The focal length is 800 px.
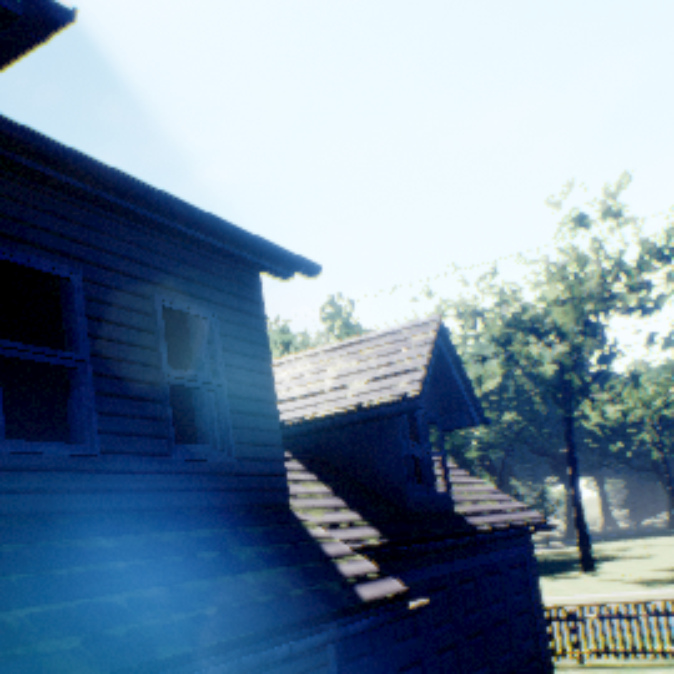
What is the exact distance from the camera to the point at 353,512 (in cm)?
1086

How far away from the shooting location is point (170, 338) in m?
8.31

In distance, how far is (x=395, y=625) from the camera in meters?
10.7

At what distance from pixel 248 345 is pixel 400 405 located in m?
3.72

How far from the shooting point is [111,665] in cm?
423

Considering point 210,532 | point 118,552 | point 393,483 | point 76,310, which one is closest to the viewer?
point 118,552

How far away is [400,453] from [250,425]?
181 inches

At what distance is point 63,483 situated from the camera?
19.3 feet

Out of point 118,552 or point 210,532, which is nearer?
point 118,552

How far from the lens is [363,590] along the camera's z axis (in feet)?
24.4

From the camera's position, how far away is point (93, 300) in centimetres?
679

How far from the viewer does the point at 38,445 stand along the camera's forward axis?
577cm

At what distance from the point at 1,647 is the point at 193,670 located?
4.71ft

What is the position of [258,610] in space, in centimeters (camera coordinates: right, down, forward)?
(-61, 211, 590)

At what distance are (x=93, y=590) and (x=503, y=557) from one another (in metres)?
11.7

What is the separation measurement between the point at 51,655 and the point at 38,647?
0.28ft

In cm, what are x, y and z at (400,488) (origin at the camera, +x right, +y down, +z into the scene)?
(93, 240, 1250)

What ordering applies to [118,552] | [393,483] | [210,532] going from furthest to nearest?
[393,483], [210,532], [118,552]

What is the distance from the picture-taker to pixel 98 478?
6246mm

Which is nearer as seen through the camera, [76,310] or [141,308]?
[76,310]

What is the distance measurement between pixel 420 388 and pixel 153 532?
6590 mm

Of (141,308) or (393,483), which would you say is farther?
(393,483)

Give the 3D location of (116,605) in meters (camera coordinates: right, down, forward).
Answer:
(-1.45, 1.77, 4.90)
